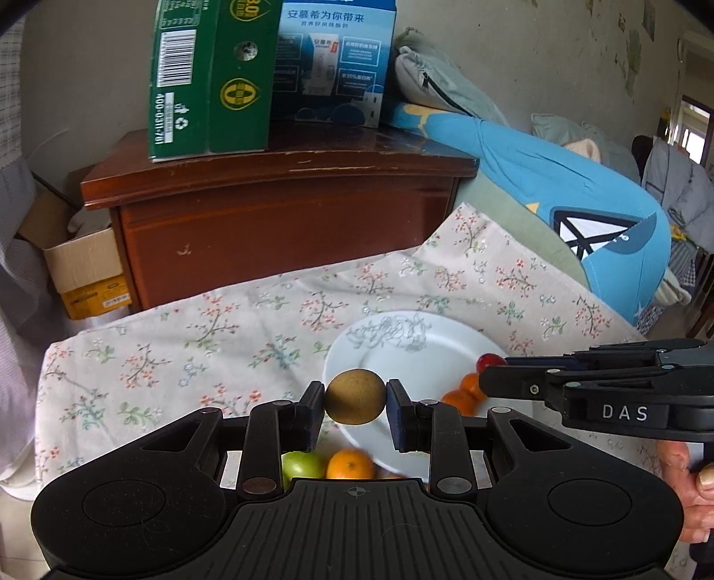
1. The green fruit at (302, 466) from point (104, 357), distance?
24.1 cm
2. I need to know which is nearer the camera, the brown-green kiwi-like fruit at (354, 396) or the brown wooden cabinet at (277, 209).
the brown-green kiwi-like fruit
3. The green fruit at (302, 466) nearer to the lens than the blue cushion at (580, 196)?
yep
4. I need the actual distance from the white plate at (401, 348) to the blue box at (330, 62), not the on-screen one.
48.0 cm
